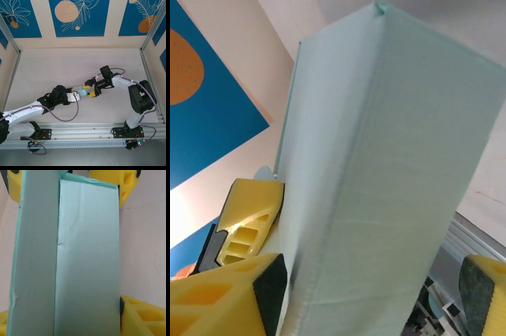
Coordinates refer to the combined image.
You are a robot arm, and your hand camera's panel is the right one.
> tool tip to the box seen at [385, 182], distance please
0.037 meters
